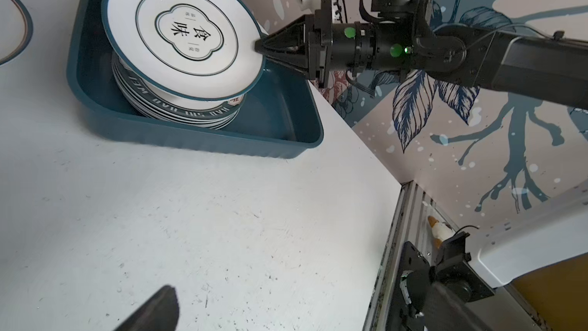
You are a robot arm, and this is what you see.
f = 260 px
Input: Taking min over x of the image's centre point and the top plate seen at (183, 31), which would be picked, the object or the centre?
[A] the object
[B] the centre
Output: [A]
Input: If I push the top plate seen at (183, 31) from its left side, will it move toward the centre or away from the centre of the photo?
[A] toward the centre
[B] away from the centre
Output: [A]
